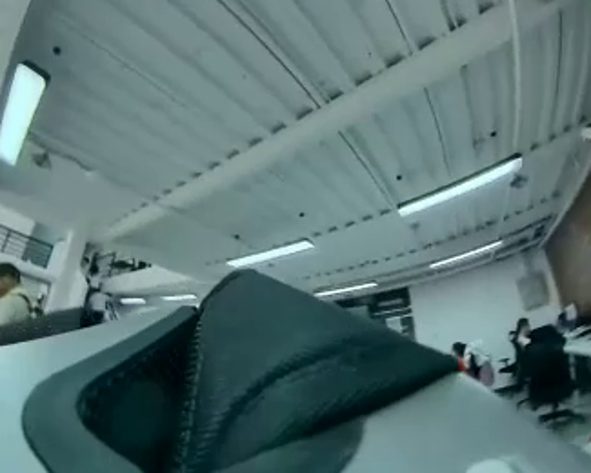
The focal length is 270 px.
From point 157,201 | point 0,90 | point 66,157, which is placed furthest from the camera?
point 157,201

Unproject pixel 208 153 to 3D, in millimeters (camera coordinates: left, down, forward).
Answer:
(747, -722, 2248)

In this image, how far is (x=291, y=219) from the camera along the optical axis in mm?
3568

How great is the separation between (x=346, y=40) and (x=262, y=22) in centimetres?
53.8

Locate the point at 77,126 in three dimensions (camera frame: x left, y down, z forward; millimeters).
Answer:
(1774, -871, 1647)

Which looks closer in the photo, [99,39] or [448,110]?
[99,39]

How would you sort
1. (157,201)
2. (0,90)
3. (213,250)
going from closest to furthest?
(0,90) < (157,201) < (213,250)

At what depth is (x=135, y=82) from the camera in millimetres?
1431

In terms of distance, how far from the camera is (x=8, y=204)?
2231 mm

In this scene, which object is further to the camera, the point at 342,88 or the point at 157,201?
the point at 157,201

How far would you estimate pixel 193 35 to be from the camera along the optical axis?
1235 millimetres

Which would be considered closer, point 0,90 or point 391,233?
point 0,90

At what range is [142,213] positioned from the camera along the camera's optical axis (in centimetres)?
293.4

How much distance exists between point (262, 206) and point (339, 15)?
2.191 meters

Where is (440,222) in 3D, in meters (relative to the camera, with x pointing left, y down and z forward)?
(-2.191, -0.137, 4.222)

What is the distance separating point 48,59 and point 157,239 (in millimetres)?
3071

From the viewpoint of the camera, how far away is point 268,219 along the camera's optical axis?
3484mm

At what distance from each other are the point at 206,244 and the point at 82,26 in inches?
134.60

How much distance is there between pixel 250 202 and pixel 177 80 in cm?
173.2

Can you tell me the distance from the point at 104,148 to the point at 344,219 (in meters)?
2.975

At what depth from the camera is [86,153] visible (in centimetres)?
197.0

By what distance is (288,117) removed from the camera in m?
1.990

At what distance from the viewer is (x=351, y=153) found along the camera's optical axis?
2503 mm
